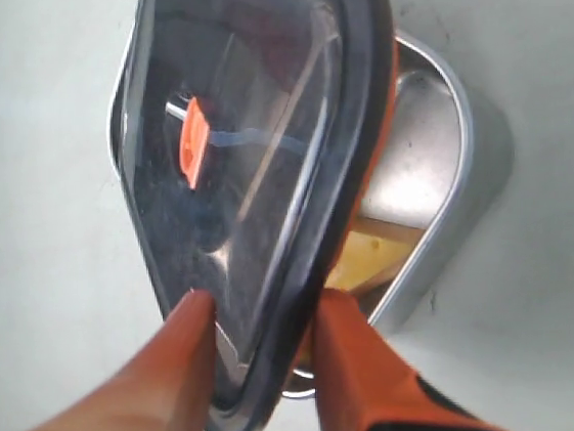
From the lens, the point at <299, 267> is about 11.7 centimetres away.
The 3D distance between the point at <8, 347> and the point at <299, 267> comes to 72.6 centimetres.
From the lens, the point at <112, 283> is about 46.6 centimetres away.
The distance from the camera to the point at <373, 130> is 10.5 centimetres.
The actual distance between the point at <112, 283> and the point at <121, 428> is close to 42.7 centimetres.
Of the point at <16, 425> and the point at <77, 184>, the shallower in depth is the point at <77, 184>.
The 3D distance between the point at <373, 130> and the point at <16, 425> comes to 76.1 centimetres.
